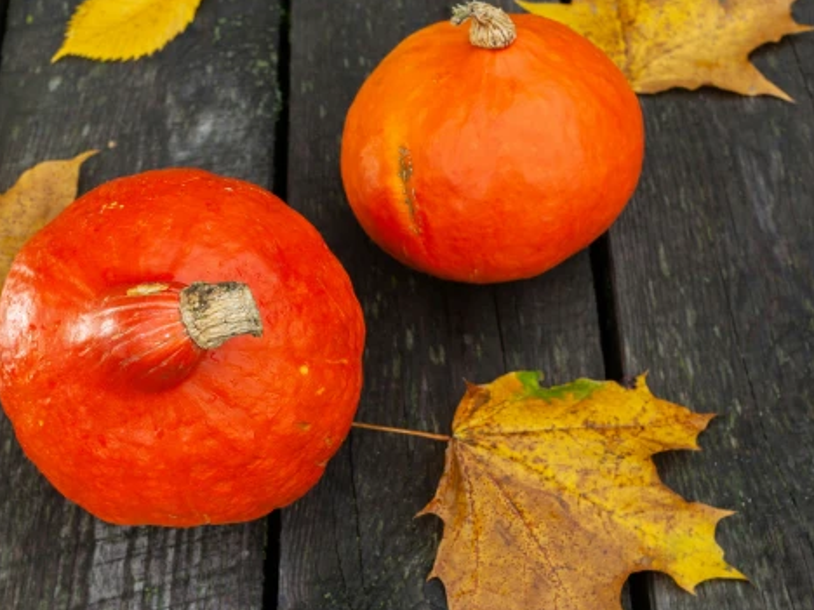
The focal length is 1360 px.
object width the small orange pumpkin seen at (491, 148) (cm) ... 13.6
true distance the small orange pumpkin seen at (491, 148) to the large orange pumpkin seen at (180, 350) (cm) ... 17.3
